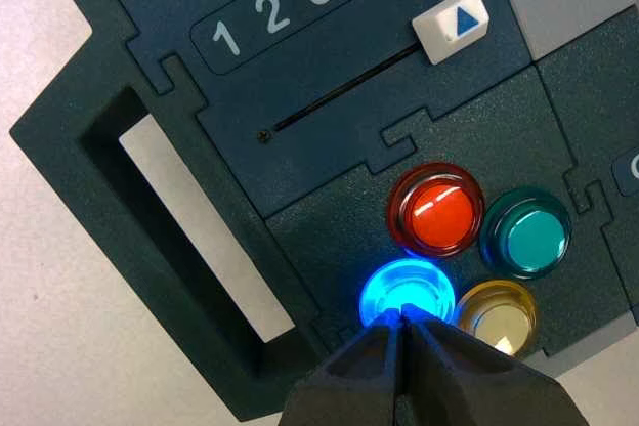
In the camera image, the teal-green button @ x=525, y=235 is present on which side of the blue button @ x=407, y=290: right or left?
right

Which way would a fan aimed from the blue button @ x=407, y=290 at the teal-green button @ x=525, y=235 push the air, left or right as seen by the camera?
right

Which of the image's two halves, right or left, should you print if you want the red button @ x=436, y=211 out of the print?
left

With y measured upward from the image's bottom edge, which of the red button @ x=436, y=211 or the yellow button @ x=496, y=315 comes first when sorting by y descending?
the red button

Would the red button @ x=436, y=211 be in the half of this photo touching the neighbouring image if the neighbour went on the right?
yes

